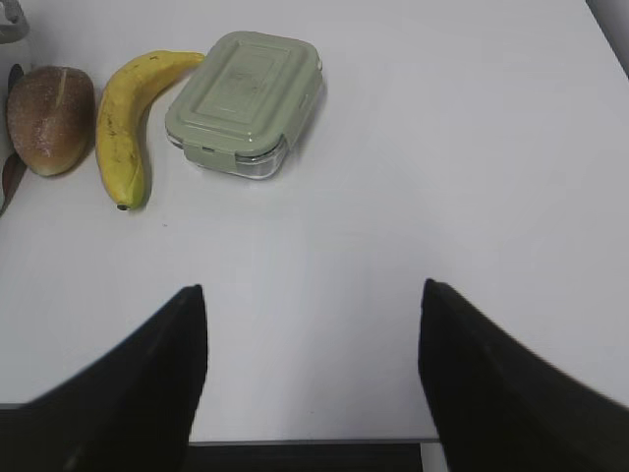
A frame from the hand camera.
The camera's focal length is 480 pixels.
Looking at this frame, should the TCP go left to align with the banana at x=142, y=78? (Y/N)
Y
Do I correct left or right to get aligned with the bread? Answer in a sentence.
To bring the tool in line with the bread, nudge it left.
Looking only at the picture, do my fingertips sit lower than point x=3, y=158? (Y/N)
Y.
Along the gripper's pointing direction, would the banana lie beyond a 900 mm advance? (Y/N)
N
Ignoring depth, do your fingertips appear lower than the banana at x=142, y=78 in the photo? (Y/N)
Y.
